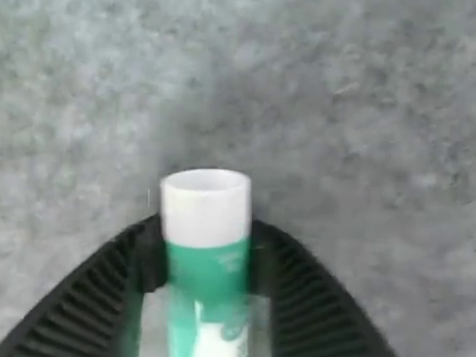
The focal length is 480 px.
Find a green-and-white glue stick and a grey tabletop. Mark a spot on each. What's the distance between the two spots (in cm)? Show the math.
Green-and-white glue stick: pixel (205, 204), depth ~ 10.4 cm
Grey tabletop: pixel (36, 28), depth ~ 11.4 cm
Difference in the image plane ~ 5.7 cm
Depth difference = 11.4 - 10.4 = 1.0 cm
Straight-line distance = sqrt(difference in the image plane**2 + depth difference**2) = sqrt(5.7**2 + 1.0**2) = 5.8 cm
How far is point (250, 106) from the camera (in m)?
0.118
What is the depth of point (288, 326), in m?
0.091
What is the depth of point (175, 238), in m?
0.108
